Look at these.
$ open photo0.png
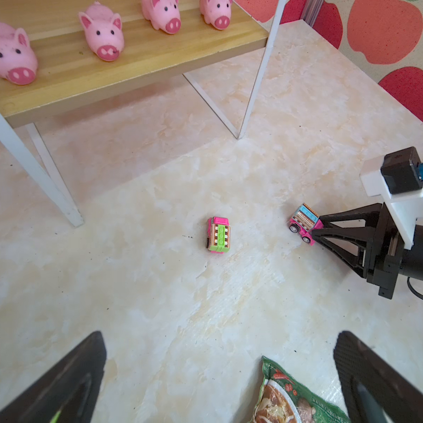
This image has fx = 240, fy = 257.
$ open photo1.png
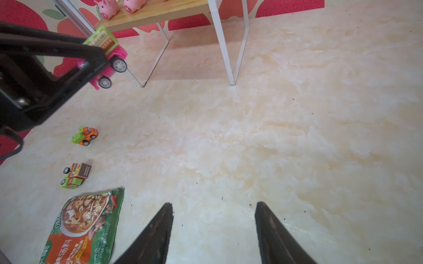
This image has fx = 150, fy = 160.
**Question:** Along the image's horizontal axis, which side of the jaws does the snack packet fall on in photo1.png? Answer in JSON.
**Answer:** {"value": "left"}

